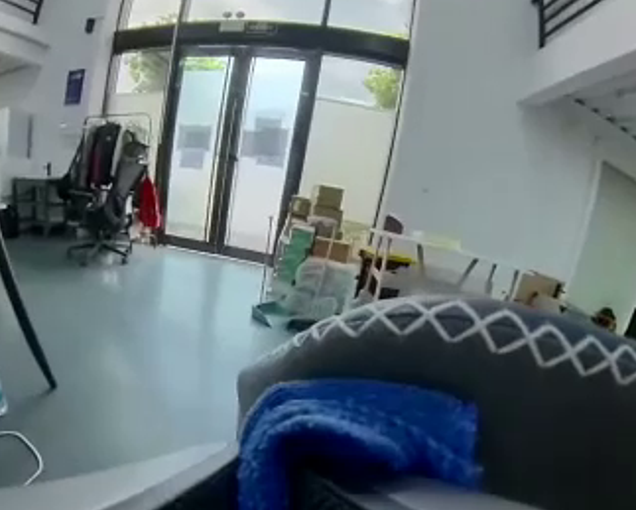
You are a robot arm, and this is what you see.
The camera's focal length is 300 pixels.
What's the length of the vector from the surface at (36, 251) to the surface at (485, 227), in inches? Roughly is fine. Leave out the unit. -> 198
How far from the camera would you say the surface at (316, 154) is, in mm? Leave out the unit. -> 3357
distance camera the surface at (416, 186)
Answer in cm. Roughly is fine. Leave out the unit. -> 312
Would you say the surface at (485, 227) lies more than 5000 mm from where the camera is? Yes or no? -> No.
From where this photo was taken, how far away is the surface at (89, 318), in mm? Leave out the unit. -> 1526
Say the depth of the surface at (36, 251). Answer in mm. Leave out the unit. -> 2483
